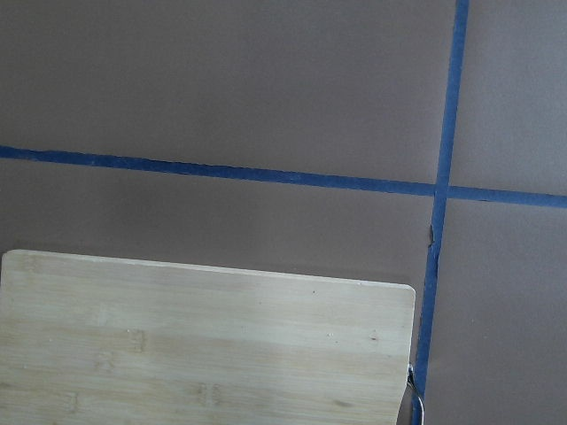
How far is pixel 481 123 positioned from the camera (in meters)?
0.339

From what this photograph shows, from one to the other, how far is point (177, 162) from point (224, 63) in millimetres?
91

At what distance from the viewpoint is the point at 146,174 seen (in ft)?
1.125

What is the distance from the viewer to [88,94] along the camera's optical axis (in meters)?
0.341

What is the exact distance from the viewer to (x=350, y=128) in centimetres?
34.0

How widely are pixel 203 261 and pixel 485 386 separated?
0.862 ft

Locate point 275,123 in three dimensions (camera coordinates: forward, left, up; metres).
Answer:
(0.341, 0.007, 0.073)

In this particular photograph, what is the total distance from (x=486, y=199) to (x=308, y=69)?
0.603ft

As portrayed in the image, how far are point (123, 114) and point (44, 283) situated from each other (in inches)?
6.00

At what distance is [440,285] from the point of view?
34.5 centimetres

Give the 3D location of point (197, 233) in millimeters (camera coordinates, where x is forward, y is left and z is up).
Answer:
(344, 74, -19)

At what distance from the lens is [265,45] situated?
33.9 cm

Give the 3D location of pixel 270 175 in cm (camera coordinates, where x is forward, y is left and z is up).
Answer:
(34.2, 1.2, 3.0)

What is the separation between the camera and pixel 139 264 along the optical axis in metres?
0.333

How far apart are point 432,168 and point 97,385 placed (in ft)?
1.076

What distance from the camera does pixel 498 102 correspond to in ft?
1.110

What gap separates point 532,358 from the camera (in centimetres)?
34.7

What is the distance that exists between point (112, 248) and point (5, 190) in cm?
10.2
